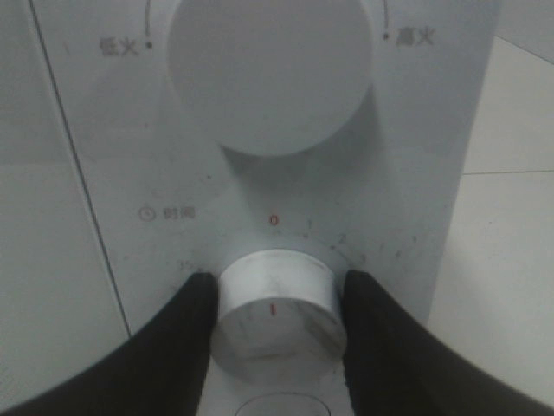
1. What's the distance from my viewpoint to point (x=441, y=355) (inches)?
3.1 in
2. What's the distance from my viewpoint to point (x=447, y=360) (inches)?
3.0 in
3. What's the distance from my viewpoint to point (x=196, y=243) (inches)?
4.6 in
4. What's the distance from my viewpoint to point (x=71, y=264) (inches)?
4.7 in
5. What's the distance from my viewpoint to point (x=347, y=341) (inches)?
4.4 in
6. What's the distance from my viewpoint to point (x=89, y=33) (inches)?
3.5 in
